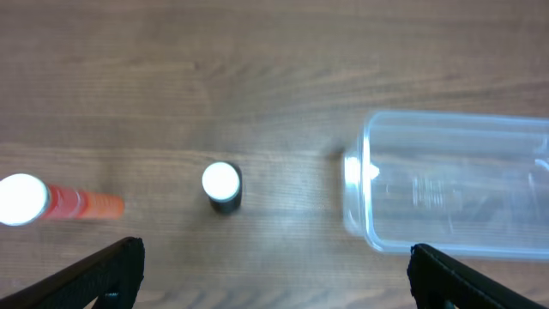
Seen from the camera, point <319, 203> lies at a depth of 341 millimeters.
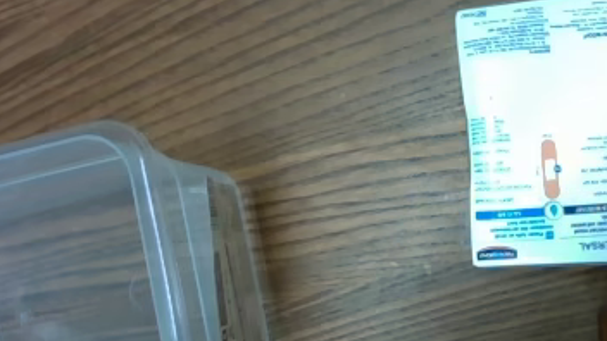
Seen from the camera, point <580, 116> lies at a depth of 216 millimeters.
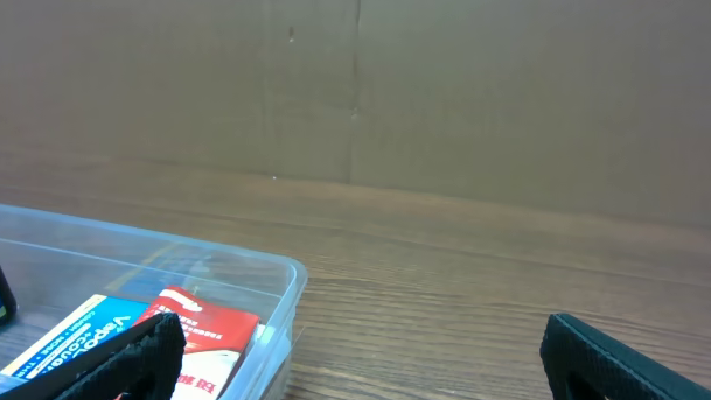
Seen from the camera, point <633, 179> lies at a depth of 573 millimeters.
